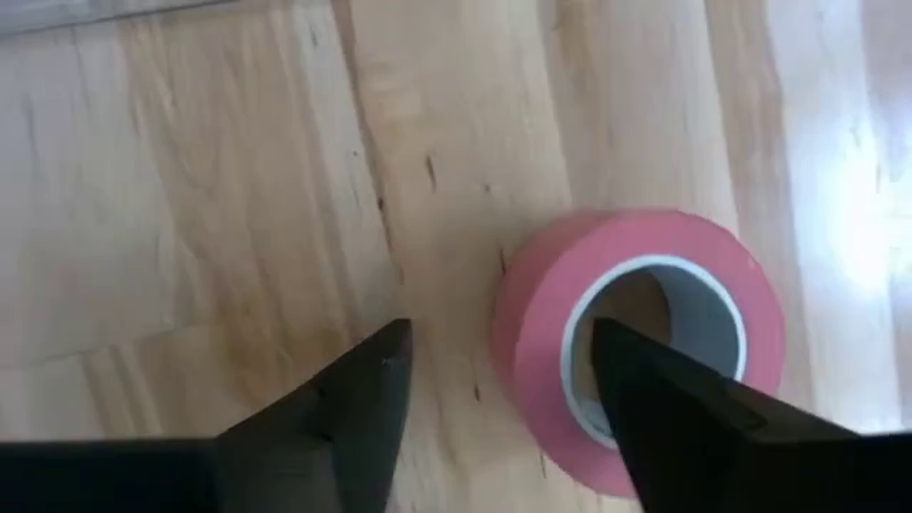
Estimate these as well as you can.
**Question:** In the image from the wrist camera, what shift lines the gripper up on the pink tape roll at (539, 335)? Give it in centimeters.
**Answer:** 0.5 right, then 1.1 up

